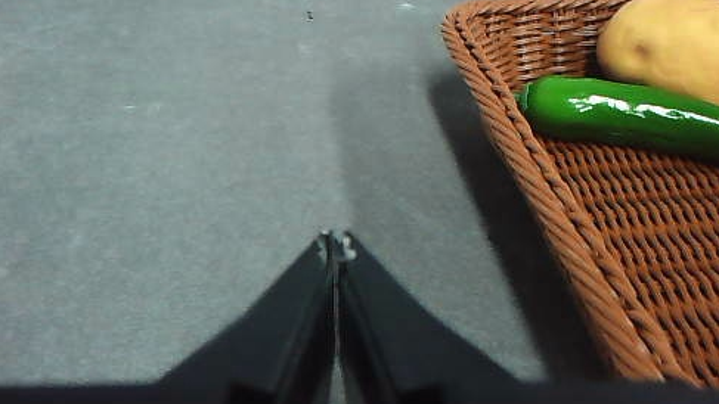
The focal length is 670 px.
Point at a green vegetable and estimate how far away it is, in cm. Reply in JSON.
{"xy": [569, 109], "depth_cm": 33.1}
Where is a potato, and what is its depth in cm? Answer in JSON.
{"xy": [690, 44], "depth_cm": 32.3}
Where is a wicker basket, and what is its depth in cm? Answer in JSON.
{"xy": [673, 249], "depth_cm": 27.7}
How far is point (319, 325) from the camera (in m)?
0.10
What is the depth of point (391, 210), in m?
0.32
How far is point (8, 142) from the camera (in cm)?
36.3
